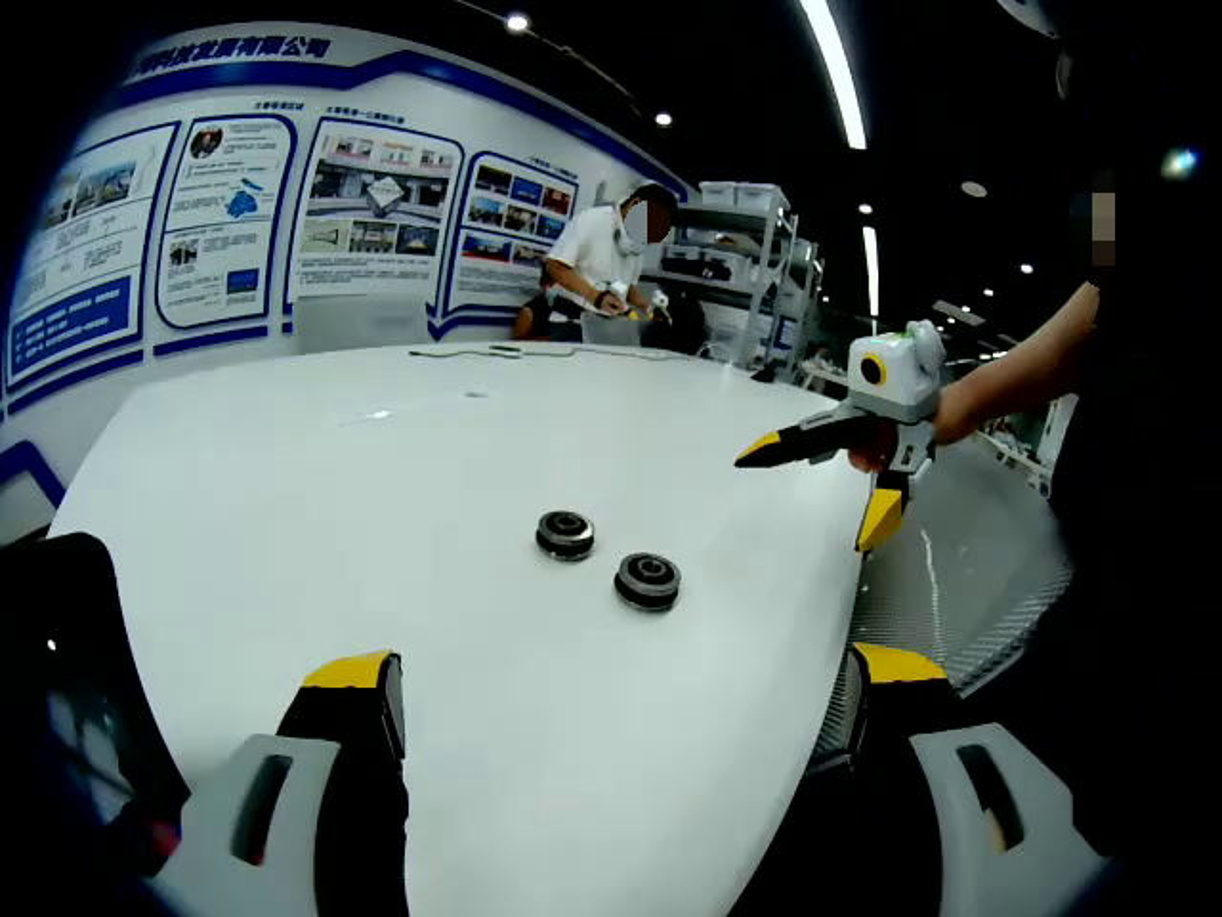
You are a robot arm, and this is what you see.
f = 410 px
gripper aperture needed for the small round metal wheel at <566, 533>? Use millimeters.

roughly 40 mm

